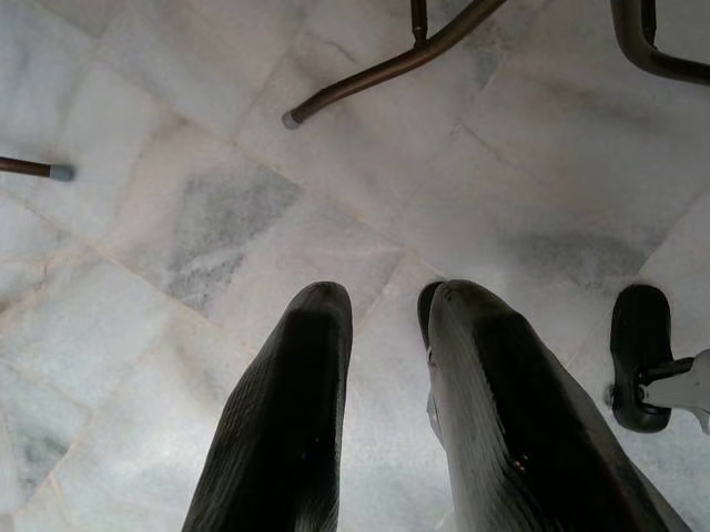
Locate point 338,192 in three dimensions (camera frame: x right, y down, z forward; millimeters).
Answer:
(-30, -110, 673)

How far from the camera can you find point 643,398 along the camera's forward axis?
585 mm

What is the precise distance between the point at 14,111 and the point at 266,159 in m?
0.450

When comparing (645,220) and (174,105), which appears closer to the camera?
(645,220)

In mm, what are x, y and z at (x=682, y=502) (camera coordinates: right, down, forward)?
(437, 320, 606)

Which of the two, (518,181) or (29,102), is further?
(29,102)

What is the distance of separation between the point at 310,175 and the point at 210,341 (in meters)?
0.298

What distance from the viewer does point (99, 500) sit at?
71.4 centimetres

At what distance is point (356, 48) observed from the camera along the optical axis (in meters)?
0.672

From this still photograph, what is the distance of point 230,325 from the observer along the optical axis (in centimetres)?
68.9

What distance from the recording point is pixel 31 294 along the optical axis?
0.731 metres

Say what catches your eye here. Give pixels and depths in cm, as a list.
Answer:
- pale marble floor tiles (168, 212): 70.3 cm

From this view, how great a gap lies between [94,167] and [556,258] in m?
0.726

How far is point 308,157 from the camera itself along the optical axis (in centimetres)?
67.9

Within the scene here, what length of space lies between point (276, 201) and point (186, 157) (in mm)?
162

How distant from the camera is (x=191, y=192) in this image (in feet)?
2.295

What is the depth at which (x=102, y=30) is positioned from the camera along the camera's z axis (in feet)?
2.409
